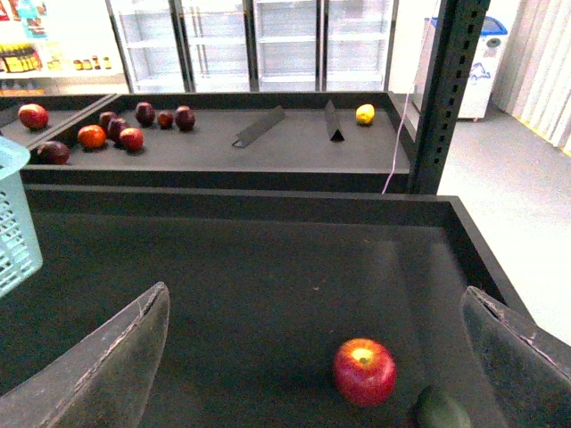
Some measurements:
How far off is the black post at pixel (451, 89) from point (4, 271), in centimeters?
78.6 cm.
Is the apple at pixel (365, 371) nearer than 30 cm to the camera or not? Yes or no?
No.
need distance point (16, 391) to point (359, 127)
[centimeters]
134.8 cm.
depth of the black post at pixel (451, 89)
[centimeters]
65.4 cm.
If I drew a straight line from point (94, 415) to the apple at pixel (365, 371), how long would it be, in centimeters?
43.0 cm.
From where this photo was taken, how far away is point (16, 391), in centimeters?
6.1 cm.
